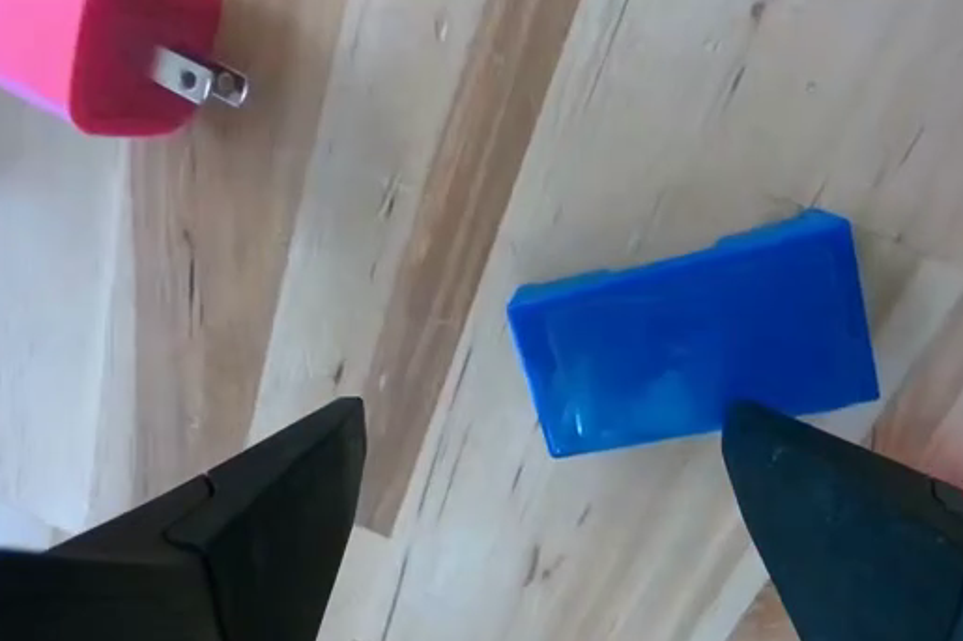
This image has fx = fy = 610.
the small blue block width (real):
34 millimetres.
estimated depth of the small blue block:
111 millimetres.
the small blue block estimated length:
61 millimetres.
